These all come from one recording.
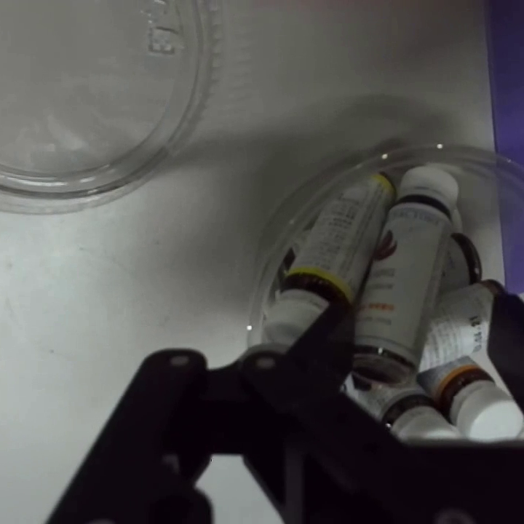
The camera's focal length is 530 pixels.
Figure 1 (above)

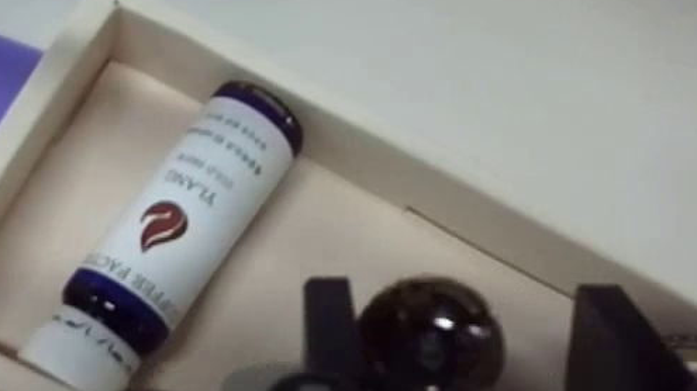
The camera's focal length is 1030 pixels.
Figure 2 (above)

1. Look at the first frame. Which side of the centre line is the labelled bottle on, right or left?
right
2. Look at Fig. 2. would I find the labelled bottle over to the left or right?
left
